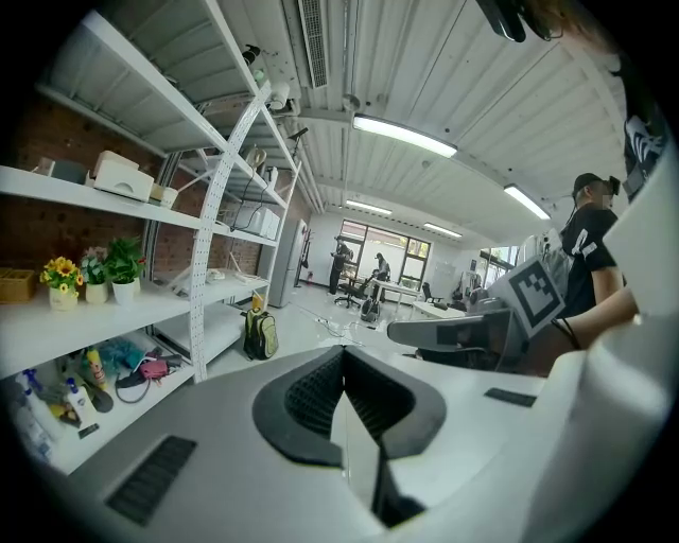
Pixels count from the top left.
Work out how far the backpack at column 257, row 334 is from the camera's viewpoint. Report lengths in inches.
Estimated at 48.2 in.
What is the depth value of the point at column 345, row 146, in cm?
Roughly 229.6 cm.
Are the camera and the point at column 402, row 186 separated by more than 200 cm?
yes
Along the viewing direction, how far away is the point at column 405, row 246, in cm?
Depth: 481.0 cm.
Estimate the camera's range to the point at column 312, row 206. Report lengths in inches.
Approximately 181.2 in.
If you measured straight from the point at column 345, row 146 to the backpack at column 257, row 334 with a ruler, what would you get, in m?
That's roughly 2.944 m.
